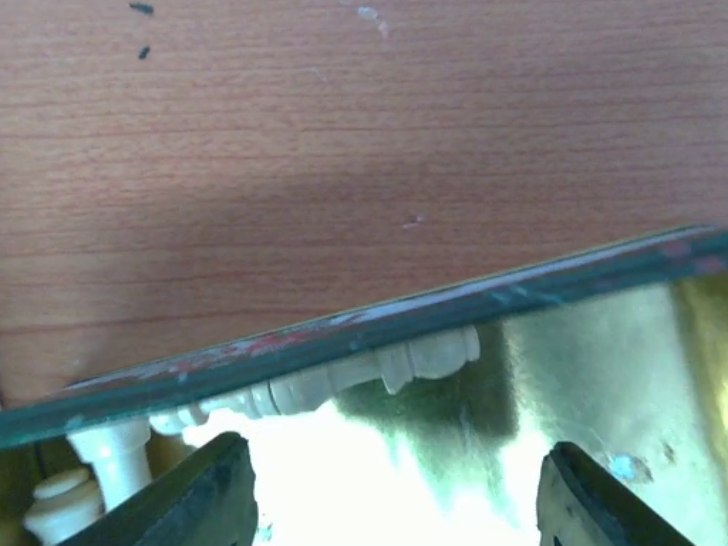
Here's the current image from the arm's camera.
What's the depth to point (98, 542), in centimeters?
About 6.1 centimeters.

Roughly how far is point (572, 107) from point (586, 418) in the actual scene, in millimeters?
My estimate is 70 millimeters.

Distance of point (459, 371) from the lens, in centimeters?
12.4 centimeters from the camera.

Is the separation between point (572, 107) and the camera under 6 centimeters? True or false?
false

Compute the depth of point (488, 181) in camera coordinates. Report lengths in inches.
The depth is 4.9 inches.

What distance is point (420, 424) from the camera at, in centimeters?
The depth is 12.5 centimeters.

